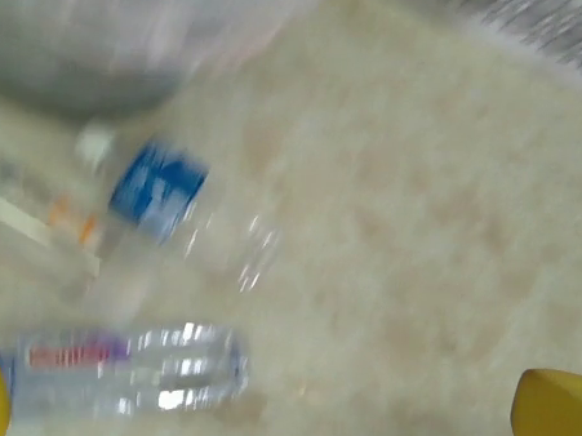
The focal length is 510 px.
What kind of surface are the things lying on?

They are on a smooth, beige surface with blotchy, stone-like markings.

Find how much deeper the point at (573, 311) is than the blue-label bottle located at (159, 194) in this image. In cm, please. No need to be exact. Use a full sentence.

The point at (573, 311) is more remote from the camera than the blue-label bottle located at (159, 194) by 26 centimetres.

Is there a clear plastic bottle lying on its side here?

Yes, there is.

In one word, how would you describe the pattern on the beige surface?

Mottled

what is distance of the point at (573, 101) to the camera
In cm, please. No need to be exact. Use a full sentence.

The estimated depth of the point at (573, 101) from the camera is 65 centimetres.

